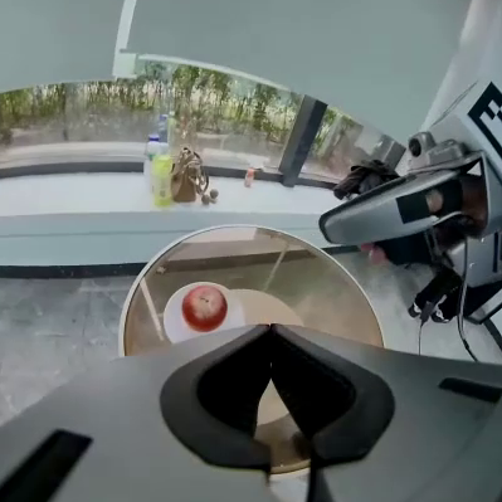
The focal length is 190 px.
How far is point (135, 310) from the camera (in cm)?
33.3
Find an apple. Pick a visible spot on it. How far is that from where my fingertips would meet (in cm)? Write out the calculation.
Where the fingertips would meet: pixel (284, 322), depth ≈ 11.0 cm
Apple: pixel (203, 305), depth ≈ 30.8 cm
Ahead = object depth − fingertip depth = 30.8 − 11.0 = 19.8 cm
Right of the fingertips ≈ -12.6 cm
Down from the fingertips ≈ 6.9 cm
Straight-line distance = √(ahead² + right² + down²) = √(19.8² + (-12.6)² + 6.9²) = 24.5 cm
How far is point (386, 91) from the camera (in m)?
0.898
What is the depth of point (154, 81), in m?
0.653
